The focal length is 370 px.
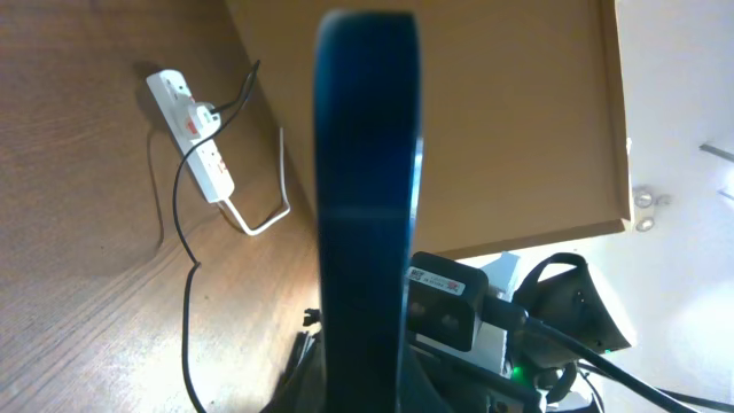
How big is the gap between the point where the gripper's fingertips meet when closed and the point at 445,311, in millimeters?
107

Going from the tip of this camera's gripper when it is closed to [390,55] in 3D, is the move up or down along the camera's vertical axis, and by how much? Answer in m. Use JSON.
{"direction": "up", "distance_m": 0.053}

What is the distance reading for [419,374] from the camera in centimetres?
6.8

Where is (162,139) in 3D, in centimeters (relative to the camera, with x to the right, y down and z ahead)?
(-29.5, -9.8, 53.2)

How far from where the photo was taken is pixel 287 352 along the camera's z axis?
0.712 m

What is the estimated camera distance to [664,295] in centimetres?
255.3

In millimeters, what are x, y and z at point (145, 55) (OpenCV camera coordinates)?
(-327, -223, 541)

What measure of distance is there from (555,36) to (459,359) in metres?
0.821

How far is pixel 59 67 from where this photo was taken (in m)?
0.404

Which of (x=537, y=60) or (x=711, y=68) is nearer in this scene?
(x=537, y=60)

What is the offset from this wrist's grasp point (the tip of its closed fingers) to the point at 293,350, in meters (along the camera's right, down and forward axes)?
(-0.147, 0.249, 0.638)

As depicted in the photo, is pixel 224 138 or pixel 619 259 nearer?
pixel 224 138

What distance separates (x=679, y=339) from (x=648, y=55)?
197.6cm

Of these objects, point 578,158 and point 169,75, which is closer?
point 169,75

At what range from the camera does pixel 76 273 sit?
36.3 cm

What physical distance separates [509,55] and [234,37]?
2.050 feet

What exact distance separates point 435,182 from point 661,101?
2.119 metres

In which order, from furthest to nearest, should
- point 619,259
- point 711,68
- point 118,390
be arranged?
point 619,259 > point 711,68 > point 118,390

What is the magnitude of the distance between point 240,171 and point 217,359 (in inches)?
13.61

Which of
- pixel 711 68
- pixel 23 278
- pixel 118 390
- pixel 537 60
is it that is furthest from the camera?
pixel 711 68

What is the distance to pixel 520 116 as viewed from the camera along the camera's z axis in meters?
0.860

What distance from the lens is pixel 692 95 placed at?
218.4 centimetres

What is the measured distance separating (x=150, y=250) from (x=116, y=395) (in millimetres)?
163

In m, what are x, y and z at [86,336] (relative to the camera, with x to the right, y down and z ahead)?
(-0.272, 0.125, 0.357)

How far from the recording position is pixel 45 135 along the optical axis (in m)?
0.369

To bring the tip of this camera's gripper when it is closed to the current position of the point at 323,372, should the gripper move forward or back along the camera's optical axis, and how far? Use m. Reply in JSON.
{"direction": "back", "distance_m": 0.029}

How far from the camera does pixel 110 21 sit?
1.622 feet
